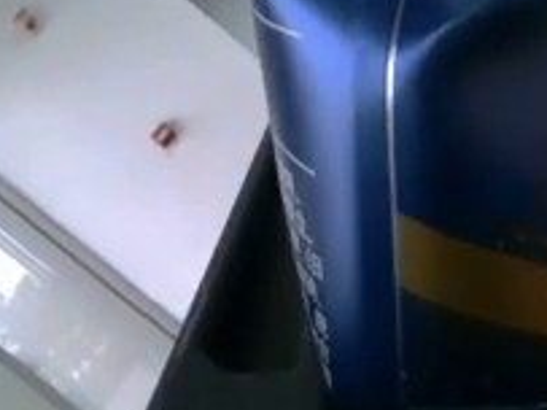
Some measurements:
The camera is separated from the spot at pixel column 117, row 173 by 3862 mm.
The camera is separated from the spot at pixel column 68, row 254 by 3896 mm.
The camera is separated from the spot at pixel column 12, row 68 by 3840 mm.
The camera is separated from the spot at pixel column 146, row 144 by 3847 mm.
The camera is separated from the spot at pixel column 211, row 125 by 3833 mm.
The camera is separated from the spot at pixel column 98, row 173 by 3864 mm.
